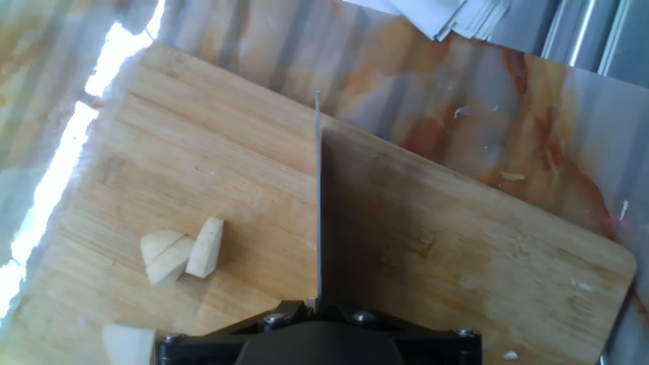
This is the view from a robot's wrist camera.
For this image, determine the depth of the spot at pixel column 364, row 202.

~28.5 cm

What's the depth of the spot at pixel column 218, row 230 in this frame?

~27.4 cm

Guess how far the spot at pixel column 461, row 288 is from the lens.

~27.9 cm

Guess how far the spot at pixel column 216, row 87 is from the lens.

~29.4 cm

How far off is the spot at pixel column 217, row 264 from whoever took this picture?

~28.4 cm

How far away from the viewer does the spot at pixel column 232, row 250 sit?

~28.4 cm

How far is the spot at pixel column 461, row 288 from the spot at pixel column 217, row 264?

~15.0 cm

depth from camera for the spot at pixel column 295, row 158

~28.9 cm

